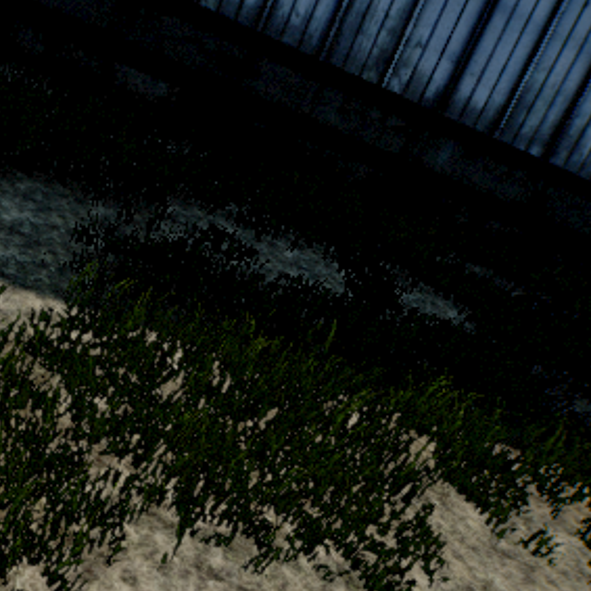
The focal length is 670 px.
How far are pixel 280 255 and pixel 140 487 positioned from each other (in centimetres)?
609

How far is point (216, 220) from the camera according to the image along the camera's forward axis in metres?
10.3

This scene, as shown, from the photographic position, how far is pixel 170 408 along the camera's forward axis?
5.35m

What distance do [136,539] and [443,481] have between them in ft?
11.7

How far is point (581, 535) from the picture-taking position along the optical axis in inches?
282

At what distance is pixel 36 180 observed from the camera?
332 inches

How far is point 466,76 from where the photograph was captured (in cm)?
1563

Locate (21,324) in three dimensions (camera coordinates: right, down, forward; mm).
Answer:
(-2416, 265, 5527)

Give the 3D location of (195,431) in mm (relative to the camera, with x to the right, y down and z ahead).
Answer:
(-879, 1172, 5559)

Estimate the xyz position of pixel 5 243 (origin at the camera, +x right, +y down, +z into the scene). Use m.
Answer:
(-3.11, -0.55, 6.73)

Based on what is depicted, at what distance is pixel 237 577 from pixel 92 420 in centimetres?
153

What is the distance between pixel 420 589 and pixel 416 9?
40.9ft

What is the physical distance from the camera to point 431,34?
15129 mm

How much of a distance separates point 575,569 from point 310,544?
10.4ft

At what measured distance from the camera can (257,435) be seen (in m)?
5.73

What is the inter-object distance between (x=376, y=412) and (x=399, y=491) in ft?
2.89

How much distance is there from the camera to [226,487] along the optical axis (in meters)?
5.22

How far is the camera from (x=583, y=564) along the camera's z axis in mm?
6911
